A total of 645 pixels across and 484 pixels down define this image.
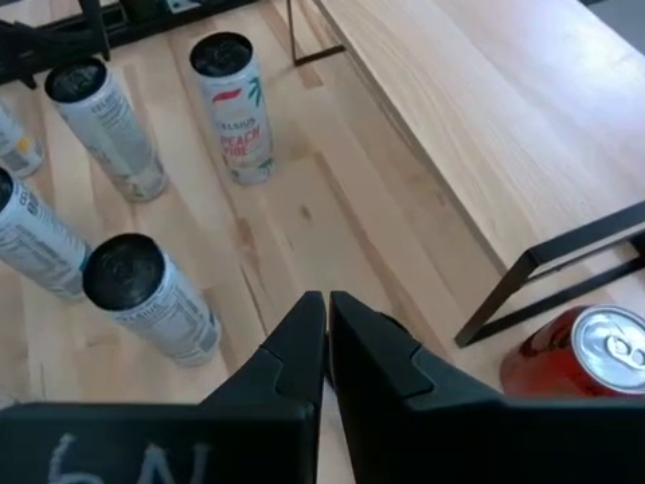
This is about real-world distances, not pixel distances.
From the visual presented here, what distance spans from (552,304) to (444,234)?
0.379 ft

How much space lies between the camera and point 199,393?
383 mm

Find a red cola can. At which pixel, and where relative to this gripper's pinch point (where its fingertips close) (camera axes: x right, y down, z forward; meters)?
[591,352], offset (0.165, 0.051, 0.174)

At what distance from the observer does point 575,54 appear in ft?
1.17

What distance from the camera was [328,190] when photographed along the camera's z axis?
47.9 cm

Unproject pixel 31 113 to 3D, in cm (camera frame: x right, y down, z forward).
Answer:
(-38.6, -17.0, 54.9)

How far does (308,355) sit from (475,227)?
0.24 meters

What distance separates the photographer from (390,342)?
0.08 m

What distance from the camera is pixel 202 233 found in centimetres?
45.8

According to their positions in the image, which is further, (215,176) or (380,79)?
(215,176)

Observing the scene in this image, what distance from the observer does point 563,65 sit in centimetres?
35.1

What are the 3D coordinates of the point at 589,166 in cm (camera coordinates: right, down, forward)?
(18.0, -5.2, 30.7)

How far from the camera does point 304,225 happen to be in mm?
459

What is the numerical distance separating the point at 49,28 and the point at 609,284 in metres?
0.78

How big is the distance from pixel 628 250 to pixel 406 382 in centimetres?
47.1

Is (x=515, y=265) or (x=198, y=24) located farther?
(x=198, y=24)

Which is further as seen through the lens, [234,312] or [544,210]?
[234,312]

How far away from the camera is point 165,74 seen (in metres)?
0.57
